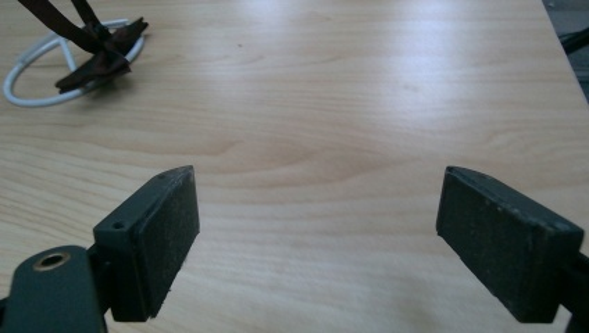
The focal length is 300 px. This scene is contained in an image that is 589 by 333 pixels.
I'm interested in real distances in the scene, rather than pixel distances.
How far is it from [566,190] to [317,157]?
120mm

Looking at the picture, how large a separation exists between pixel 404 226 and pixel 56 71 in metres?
0.348

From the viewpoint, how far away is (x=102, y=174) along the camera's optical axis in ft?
0.648

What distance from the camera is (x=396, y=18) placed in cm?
25.6

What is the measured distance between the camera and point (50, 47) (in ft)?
1.079

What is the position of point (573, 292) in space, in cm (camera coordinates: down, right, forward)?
(2.6, 5.7, 6.1)

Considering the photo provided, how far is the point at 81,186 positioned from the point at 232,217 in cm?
11.1

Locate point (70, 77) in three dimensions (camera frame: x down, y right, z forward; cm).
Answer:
(-7.1, -17.7, 23.7)

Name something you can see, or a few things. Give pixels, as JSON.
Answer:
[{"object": "white ring", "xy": [28, 86]}, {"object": "bow tie", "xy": [104, 57]}]

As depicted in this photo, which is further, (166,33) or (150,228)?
(166,33)

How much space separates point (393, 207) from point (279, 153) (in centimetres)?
7.3

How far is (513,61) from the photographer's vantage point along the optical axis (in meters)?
0.199

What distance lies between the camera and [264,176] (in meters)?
0.174

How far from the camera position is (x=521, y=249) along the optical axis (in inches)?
2.59

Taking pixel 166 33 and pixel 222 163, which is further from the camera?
pixel 166 33

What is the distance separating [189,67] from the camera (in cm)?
26.1

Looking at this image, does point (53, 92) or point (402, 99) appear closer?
point (402, 99)

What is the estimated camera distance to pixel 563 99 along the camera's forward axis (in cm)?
17.3
